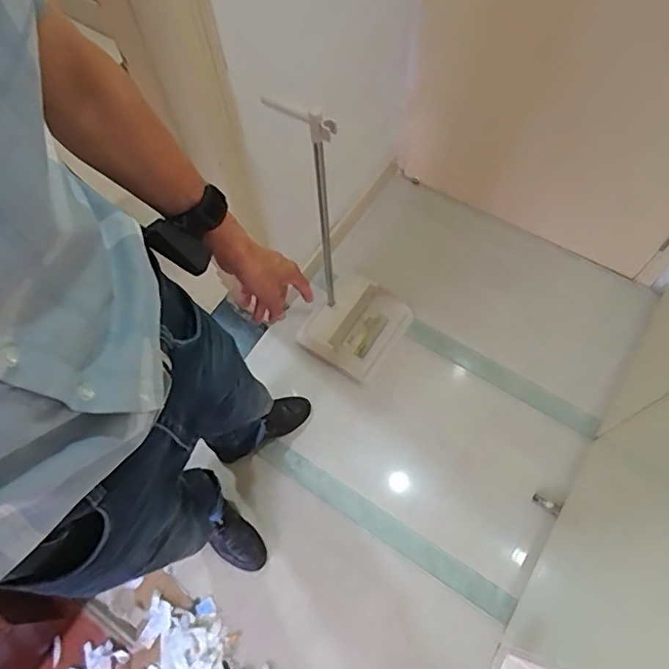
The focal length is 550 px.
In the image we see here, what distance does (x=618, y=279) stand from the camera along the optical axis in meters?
1.574

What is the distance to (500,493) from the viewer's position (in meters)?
1.389

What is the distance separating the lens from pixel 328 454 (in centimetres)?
145.8

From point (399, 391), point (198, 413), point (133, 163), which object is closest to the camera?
point (133, 163)

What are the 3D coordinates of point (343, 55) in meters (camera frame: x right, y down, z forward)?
(0.023, -0.712, 1.401)

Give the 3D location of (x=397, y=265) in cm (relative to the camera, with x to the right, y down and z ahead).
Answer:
(20.2, -21.9, 175.1)

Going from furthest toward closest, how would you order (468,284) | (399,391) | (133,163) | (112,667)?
(468,284) > (399,391) > (112,667) > (133,163)

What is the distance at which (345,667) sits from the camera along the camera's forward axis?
124.2 centimetres

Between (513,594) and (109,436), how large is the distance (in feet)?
3.897

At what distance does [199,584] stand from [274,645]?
0.734 feet

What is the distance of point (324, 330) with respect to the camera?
1541mm

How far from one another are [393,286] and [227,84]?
3.131 ft

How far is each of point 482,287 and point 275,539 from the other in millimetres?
935

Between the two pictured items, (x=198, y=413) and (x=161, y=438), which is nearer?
(x=161, y=438)

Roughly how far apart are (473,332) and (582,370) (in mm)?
319

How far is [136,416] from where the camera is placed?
1.348 ft

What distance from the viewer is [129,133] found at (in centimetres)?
48.0

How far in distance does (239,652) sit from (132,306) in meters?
1.110

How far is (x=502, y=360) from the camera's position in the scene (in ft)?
5.205

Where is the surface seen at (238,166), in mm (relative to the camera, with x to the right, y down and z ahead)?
(-186, -323, 1058)

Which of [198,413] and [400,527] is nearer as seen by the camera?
[198,413]

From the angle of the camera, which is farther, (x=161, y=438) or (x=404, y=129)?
(x=404, y=129)

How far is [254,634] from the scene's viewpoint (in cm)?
126.6
